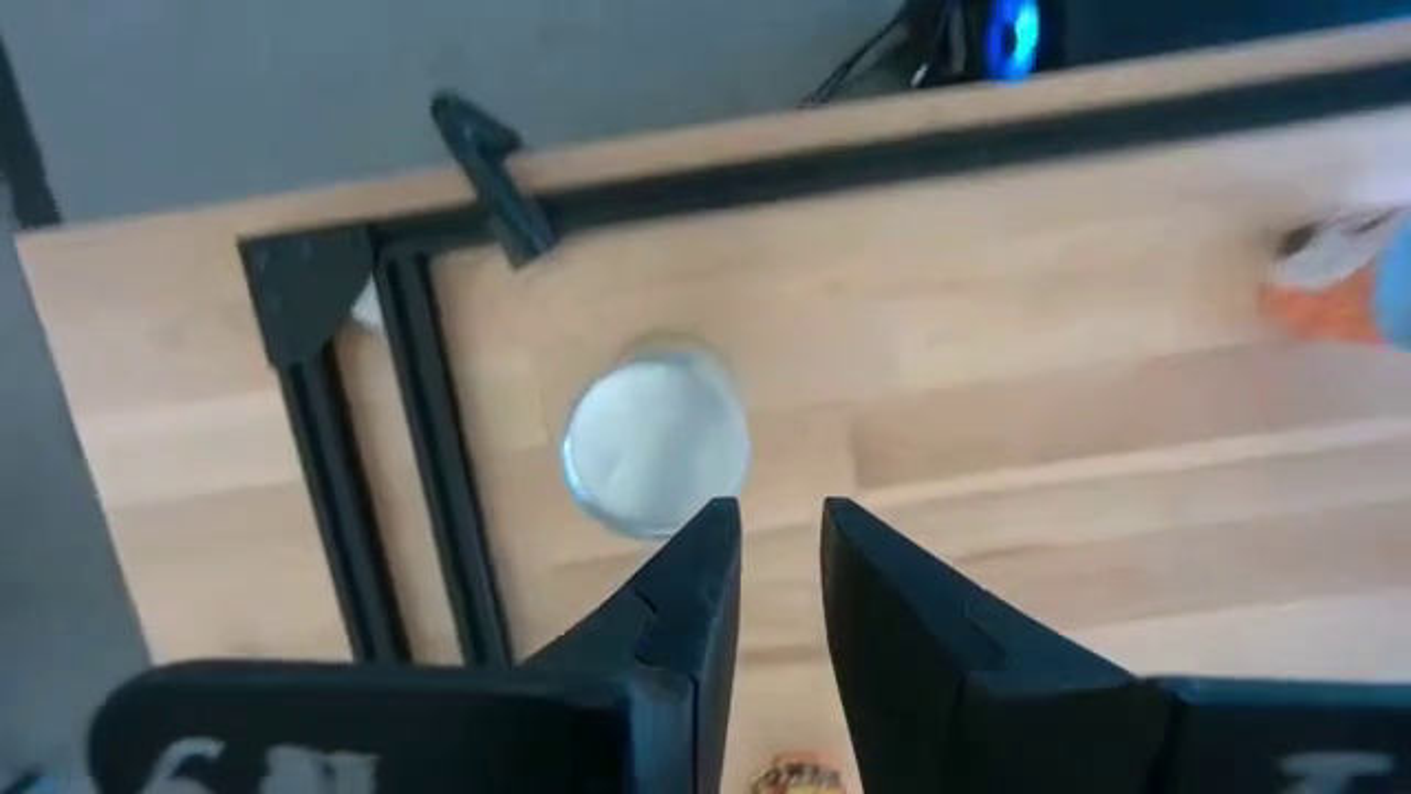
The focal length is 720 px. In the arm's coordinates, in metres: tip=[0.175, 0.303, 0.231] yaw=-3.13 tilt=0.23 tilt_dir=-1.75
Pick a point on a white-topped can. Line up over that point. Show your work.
White-topped can: pixel (653, 437)
Spot straight below the gripper: (724, 404)
Error right in the image: about -0.025 m
Error up in the image: about -0.012 m
Image right, in the arm's axes = (cos(yaw), sin(yaw)) = (cos(-3.13), sin(-3.13)) = (-1.000, -0.012)
Image up, in the arm's axes = (-sin(yaw), cos(yaw)) = (0.012, -1.000)
Move = error right * image right + error up * image up = -0.025 * (-1.000, -0.012) + (-0.012) * (0.012, -1.000) = (0.025, 0.012) m
Target = tip + move = (0.175, 0.303) + (0.025, 0.012) = (0.200, 0.315) m
Distance to move = sqrt(0.025^2 + 0.012^2) = 0.028 m
Already lined up (within 0.02 m)? 0.028 >= 0.02, so no
